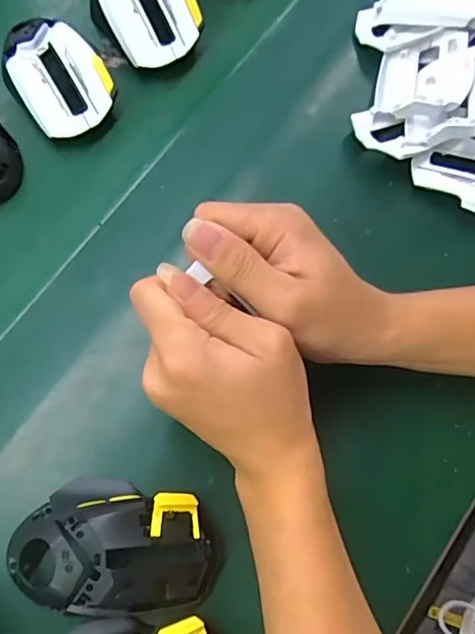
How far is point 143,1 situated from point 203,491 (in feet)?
1.186

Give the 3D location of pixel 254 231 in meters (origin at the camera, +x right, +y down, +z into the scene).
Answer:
(0.006, -0.040, 0.267)

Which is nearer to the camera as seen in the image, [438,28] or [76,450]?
[76,450]

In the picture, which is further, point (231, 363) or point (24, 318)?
point (24, 318)

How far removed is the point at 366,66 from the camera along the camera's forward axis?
0.435 m

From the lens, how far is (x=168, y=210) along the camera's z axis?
38.2 centimetres

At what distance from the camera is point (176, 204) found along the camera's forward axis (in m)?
0.384

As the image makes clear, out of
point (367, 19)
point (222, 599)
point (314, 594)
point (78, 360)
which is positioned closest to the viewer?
point (314, 594)

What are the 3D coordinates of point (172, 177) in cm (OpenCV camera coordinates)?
(-5.0, -9.7, 39.0)

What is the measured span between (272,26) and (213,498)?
15.12 inches

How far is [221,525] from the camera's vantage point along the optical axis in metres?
0.301

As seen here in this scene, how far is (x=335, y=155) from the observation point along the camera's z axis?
0.413 meters

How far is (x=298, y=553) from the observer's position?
0.802 ft

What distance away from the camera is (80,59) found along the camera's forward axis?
39.3 centimetres

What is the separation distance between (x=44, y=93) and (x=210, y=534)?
0.328m

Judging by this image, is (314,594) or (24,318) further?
(24,318)

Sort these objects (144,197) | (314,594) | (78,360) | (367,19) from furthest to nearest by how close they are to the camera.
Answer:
(367,19) → (144,197) → (78,360) → (314,594)

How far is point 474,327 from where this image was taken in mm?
299

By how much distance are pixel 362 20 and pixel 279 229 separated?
265mm

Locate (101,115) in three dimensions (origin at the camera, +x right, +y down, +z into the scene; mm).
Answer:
(-103, -144, 393)

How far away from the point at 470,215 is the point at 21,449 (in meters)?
0.335

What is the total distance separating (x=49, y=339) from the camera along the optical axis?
330mm

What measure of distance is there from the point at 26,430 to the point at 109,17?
31.8 centimetres
